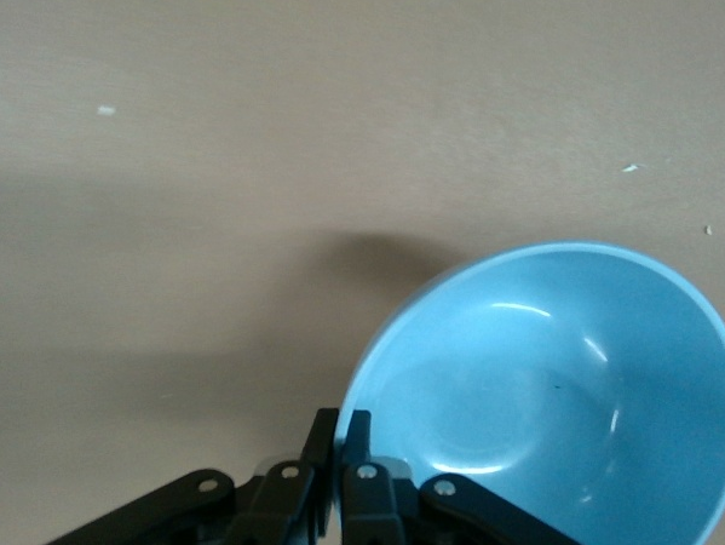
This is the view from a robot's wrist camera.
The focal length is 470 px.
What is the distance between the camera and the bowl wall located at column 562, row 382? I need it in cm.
Approx. 18.2 centimeters.
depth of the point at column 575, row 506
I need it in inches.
Approx. 6.9 inches.
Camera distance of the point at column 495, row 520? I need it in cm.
Approx. 9.7 centimeters.
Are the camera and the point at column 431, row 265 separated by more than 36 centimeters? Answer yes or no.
No.
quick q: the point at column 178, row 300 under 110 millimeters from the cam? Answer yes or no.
No.
